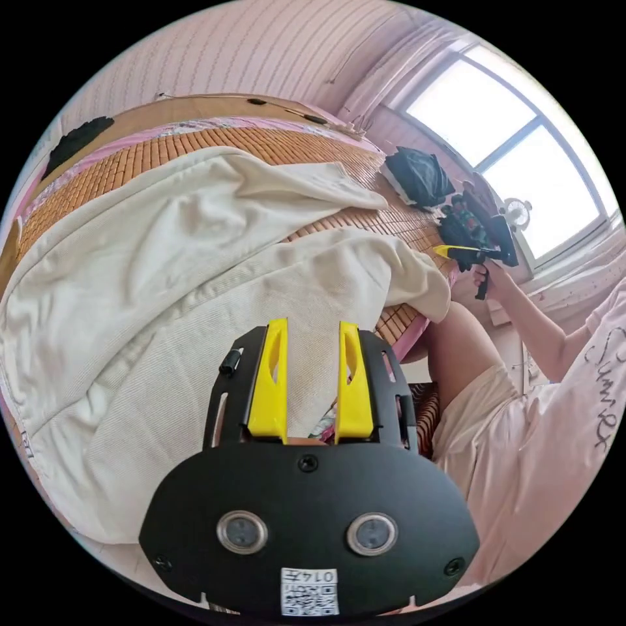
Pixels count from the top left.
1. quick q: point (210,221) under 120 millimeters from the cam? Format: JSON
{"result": false}
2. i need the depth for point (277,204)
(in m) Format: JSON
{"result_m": 0.32}
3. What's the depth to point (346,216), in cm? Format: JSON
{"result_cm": 40}
